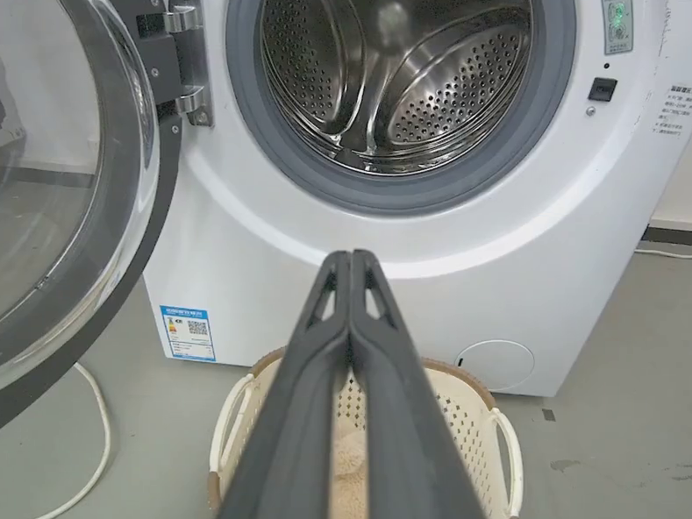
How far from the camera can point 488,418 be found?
19.38 inches

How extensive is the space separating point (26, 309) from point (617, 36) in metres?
0.551

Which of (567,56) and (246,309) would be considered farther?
(246,309)

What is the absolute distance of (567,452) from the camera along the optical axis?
24.17 inches

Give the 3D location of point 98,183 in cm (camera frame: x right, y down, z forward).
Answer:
(-20.0, -6.1, 34.8)

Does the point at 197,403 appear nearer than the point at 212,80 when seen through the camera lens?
No

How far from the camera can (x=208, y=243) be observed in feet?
1.753

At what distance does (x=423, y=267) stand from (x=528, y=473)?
33.0cm

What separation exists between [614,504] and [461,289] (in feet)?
1.168

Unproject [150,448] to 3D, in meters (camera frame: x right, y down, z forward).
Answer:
(-0.264, 0.255, 0.593)

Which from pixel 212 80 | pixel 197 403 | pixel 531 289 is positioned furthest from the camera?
pixel 197 403

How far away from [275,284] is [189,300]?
12.9 centimetres

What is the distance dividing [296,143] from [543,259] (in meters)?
0.319

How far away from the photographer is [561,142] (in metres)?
0.433

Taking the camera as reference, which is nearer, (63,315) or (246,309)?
(63,315)

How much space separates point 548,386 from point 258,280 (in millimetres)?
453

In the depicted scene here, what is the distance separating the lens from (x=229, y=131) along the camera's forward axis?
46.7 cm

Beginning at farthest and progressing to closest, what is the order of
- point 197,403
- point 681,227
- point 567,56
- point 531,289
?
point 681,227 > point 197,403 > point 531,289 > point 567,56

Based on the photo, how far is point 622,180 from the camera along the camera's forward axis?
1.410 ft

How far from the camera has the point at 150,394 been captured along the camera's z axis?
65.9cm

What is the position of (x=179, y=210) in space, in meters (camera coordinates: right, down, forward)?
(-0.197, -0.057, 0.510)

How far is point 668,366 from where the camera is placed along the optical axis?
74.2 centimetres

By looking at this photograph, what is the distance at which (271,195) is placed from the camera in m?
0.508
